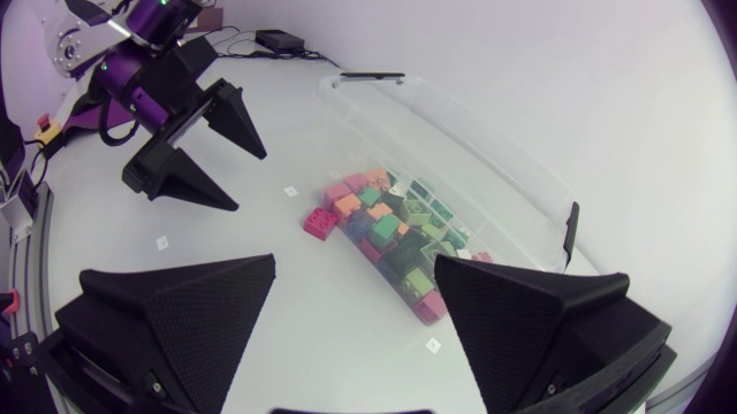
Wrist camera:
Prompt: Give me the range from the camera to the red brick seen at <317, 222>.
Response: 32.2 cm.

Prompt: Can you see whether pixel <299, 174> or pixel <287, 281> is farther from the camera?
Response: Pixel <299, 174> is deeper.

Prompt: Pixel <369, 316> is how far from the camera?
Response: Depth: 26.7 cm.

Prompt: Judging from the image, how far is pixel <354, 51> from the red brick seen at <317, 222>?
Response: About 70.2 cm.

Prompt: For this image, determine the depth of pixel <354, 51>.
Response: I'd say 79.3 cm.

